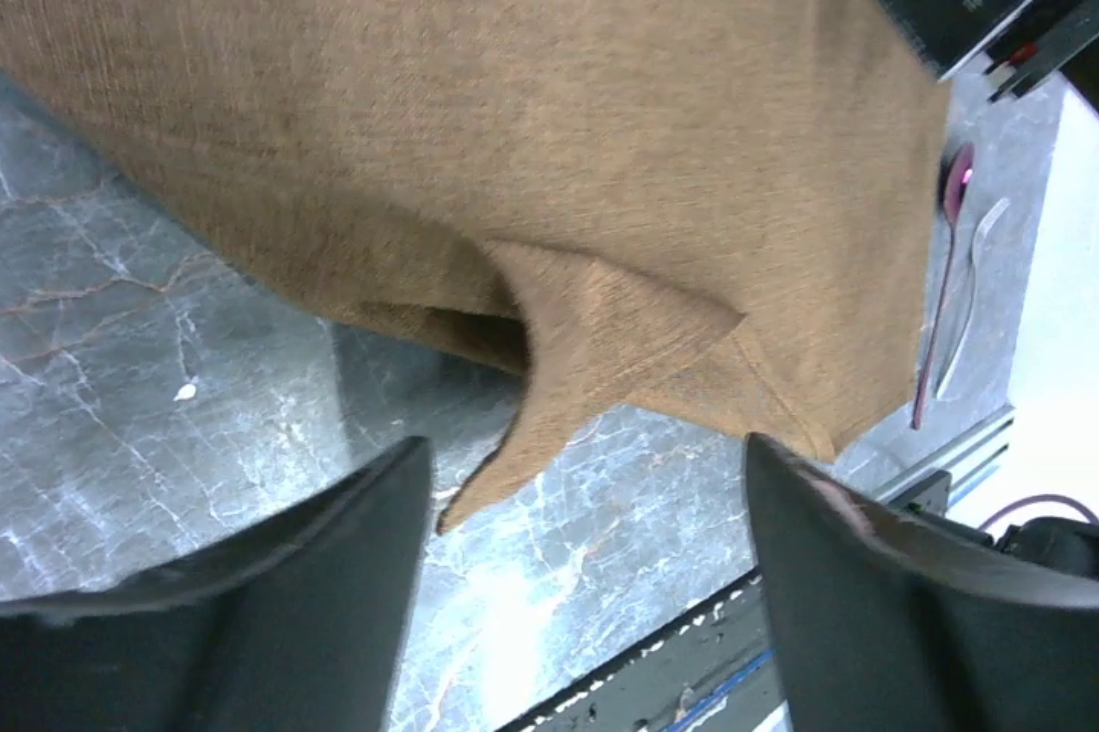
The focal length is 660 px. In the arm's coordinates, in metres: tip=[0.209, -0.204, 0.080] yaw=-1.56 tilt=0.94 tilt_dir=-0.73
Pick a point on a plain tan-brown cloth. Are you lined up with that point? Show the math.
Plain tan-brown cloth: at (594, 191)
Where the gripper would land if lowered straight down: (416, 384)
Error right in the image ≈ 0.073 m
Error up in the image ≈ 0.058 m
Image right, in the arm's axes = (cos(yaw), sin(yaw)) = (cos(-1.56), sin(-1.56)) = (0.011, -1.000)
Image up, in the arm's axes = (-sin(yaw), cos(yaw)) = (1.000, 0.011)
Move = error right × image right + error up × image up = 0.073 × (0.011, -1.000) + 0.058 × (1.000, 0.011) = (0.059, -0.072) m
New position = tip + move = (0.209, -0.204) + (0.059, -0.072) = (0.268, -0.276) m
Length of the move = √(0.059² + (-0.072)²) = 0.093 m
Lined up (within 0.02 m)? 0.093 ≥ 0.02, so no
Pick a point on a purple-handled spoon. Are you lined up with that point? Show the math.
Purple-handled spoon: at (962, 163)
Where the gripper would land if lowered straight down: (416, 384)
Error right in the image ≈ 0.411 m
Error up in the image ≈ 0.080 m
Image right, in the arm's axes = (cos(yaw), sin(yaw)) = (cos(-1.56), sin(-1.56)) = (0.011, -1.000)
Image up, in the arm's axes = (-sin(yaw), cos(yaw)) = (1.000, 0.011)
Move = error right × image right + error up × image up = 0.411 × (0.011, -1.000) + 0.080 × (1.000, 0.011) = (0.085, -0.410) m
New position = tip + move = (0.209, -0.204) + (0.085, -0.410) = (0.294, -0.614) m
Length of the move = √(0.085² + (-0.410)²) = 0.419 m
Lined up (within 0.02 m)? 0.419 ≥ 0.02, so no
